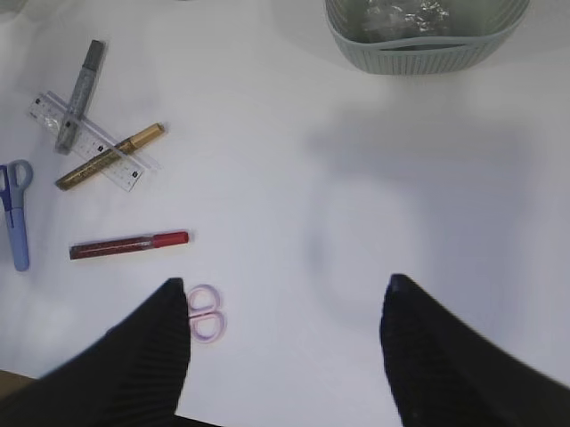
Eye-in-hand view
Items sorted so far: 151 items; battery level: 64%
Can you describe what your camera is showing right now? A pale tabletop holds three markers, a clear ruler-like strip, blue scissors and pink scissor handles on the left, with a grey bin at the top and dark gripper fingers at the bottom.
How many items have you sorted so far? I have sorted 151 items so far.
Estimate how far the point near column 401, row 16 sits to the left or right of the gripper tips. Right by 11.4 centimetres
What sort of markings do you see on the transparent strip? It has small dark marks spaced along it.
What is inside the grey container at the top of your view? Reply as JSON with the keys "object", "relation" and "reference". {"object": "clear, crinkled plastic-looking item", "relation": "in", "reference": "grey container"}
